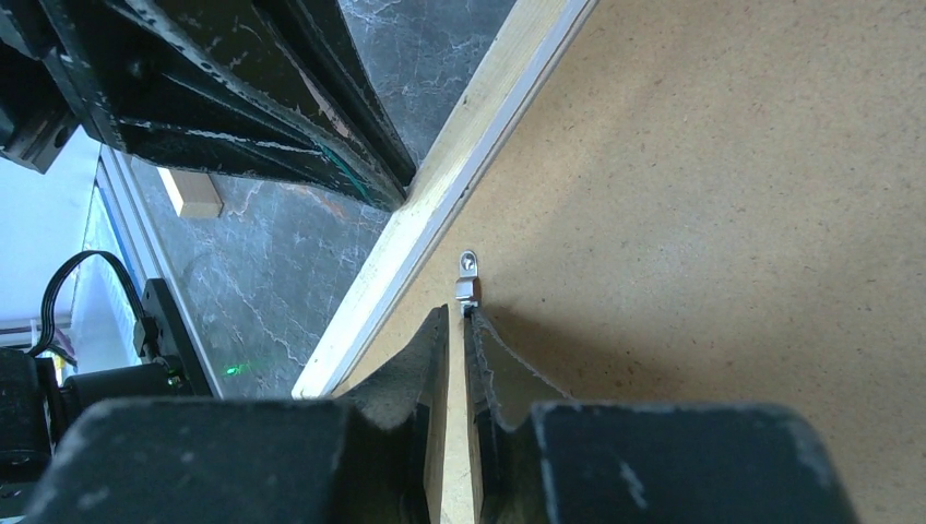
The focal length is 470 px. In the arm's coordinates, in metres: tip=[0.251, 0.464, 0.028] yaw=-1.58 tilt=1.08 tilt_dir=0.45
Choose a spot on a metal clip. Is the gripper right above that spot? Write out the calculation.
Metal clip: at (467, 283)
Where the gripper would land: (470, 315)
Error right in the image ≈ 0.002 m
Error up in the image ≈ 0.010 m
Image right, in the arm's axes = (cos(yaw), sin(yaw)) = (cos(-1.58), sin(-1.58)) = (-0.009, -1.000)
Image up, in the arm's axes = (-sin(yaw), cos(yaw)) = (1.000, -0.009)
Move = error right × image right + error up × image up = 0.002 × (-0.009, -1.000) + 0.010 × (1.000, -0.009) = (0.010, -0.002) m
Target = tip + move = (0.251, 0.464) + (0.010, -0.002) = (0.261, 0.462) m
Length of the move = √(0.010² + (-0.002)²) = 0.010 m
Lined up (within 0.02 m)? 0.010 < 0.02, so yes
